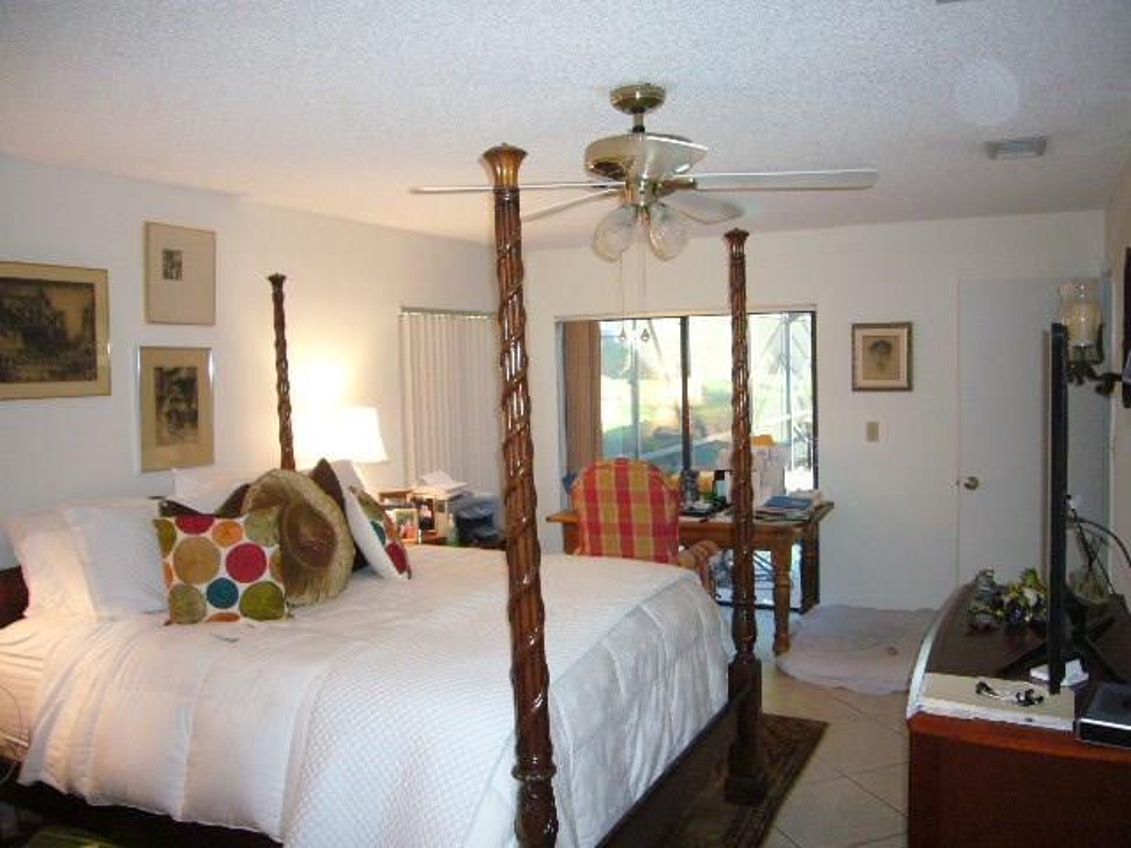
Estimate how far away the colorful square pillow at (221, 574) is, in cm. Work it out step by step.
Edges: (161, 566), (279, 566)
Actual span ≈ 36.8 cm
Span in the image = 279 - 161 = 118 px
Focal length ≈ 920 px
Distance = focal length · actual span / span in the image = 920 · 36.8 / 118 = 286.9 cm
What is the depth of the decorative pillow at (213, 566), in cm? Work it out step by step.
Edges: (161, 566), (279, 566)
Actual span ≈ 36.8 cm
Span in the image = 279 - 161 = 118 px
Distance = focal length · actual span / span in the image = 920 · 36.8 / 118 = 286.9 cm
